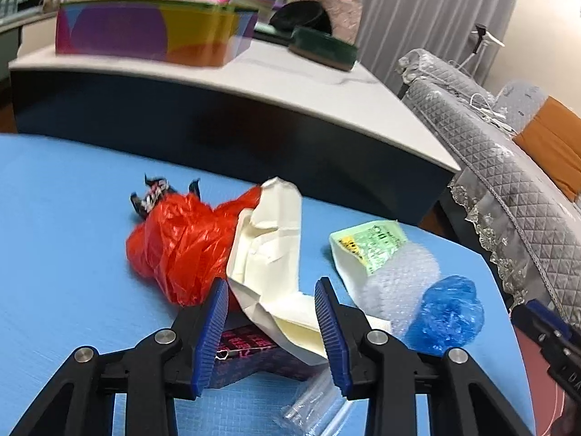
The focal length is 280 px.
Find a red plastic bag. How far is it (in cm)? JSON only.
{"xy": [182, 244], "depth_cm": 14.6}
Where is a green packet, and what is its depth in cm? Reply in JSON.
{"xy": [374, 243], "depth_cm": 26.6}
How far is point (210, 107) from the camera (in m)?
0.249
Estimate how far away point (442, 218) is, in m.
1.009
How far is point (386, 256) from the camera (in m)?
0.257
